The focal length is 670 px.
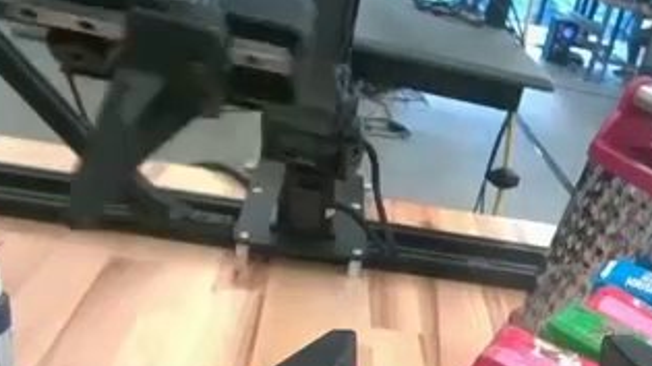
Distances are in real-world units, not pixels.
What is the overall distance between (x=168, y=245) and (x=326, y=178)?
15.8 centimetres

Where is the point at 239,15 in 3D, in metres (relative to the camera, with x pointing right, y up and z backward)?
(-0.029, 0.058, -0.250)

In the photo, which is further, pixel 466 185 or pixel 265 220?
pixel 466 185

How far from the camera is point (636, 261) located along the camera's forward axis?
1.566ft

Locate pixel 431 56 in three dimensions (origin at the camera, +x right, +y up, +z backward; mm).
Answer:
(159, 186, -1001)

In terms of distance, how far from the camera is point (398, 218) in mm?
758

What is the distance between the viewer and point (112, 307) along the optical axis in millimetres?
547

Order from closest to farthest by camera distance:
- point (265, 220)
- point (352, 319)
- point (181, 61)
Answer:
point (181, 61)
point (352, 319)
point (265, 220)

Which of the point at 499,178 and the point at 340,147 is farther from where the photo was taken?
the point at 499,178

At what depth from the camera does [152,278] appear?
1.945ft

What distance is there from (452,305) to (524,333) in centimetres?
26.7

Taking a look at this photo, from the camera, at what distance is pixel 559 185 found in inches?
130.07

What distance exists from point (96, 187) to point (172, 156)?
65.8 cm

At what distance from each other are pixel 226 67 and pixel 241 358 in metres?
0.300

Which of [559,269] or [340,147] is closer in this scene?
[559,269]

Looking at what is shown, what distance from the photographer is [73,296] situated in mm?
552

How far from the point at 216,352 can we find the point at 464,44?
30.30 inches

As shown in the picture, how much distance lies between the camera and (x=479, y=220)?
79.9cm

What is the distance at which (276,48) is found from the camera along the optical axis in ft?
0.875

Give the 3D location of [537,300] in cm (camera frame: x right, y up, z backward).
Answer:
(18.1, -10.1, -55.1)

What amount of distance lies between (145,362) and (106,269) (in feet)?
0.427

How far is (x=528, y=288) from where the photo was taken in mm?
665

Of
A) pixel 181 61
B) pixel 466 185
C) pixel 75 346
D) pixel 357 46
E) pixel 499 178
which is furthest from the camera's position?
pixel 466 185
